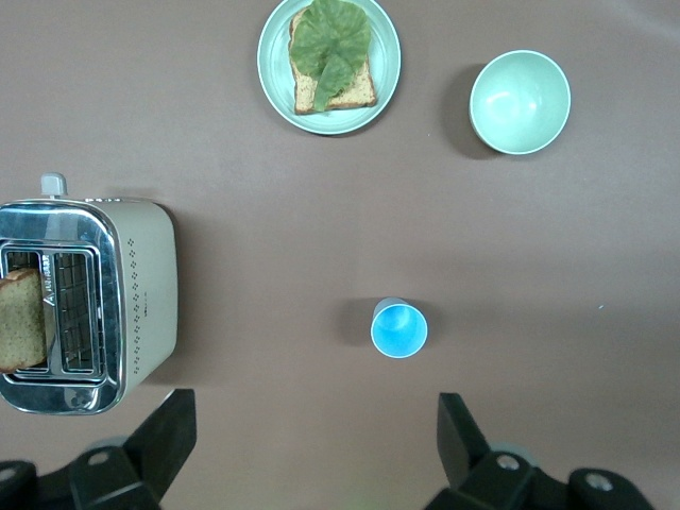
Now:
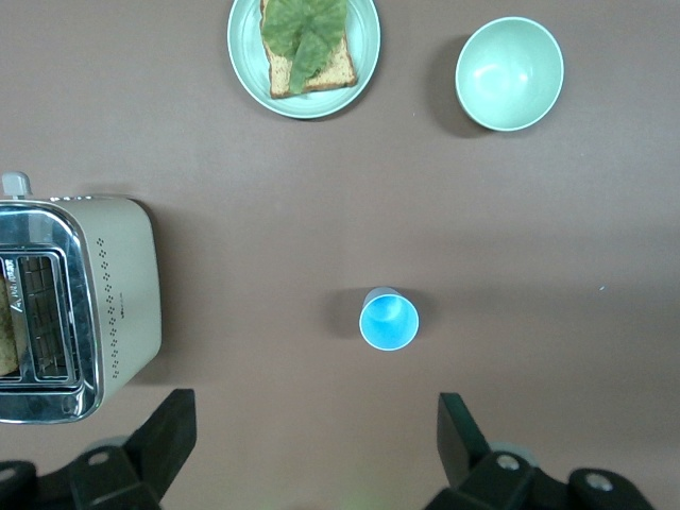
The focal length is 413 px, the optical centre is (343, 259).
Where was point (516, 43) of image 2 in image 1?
[527, 73]
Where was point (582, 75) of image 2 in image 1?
[587, 106]
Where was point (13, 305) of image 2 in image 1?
[46, 299]
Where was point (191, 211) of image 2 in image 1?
[212, 218]
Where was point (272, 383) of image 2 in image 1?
[281, 387]
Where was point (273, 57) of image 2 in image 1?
[299, 76]
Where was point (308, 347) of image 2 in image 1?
[318, 353]
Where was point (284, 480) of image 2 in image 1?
[287, 484]
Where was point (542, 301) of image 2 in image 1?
[544, 317]
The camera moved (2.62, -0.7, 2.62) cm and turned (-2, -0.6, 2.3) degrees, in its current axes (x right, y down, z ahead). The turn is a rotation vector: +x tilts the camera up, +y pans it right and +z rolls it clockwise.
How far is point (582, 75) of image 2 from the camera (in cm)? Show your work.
In image 1: (587, 106)
Lens distortion: small
Without the rotation = (587, 106) rotated by (2, 0.6, -2.3) degrees = (590, 78)
Parallax in x = 590 - 582 = 8 px, too small to triangulate
Depth by eye ≈ 56.3 cm
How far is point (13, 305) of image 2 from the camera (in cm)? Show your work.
In image 1: (46, 299)
Lens distortion: small
Without the rotation = (46, 299) rotated by (2, 0.6, -2.3) degrees = (55, 296)
Parallax in x = 55 - 13 = 42 px
Pixels from centre = 55 - 343 = -288 px
Depth = (focal length * move right - pixels from centre * move ahead) / parallax = (413 * 2.62 - (-288) * 2.62) / 42 = (1082.06 - (-754.56)) / 42 = 1836.62 / 42 = 43.7 cm
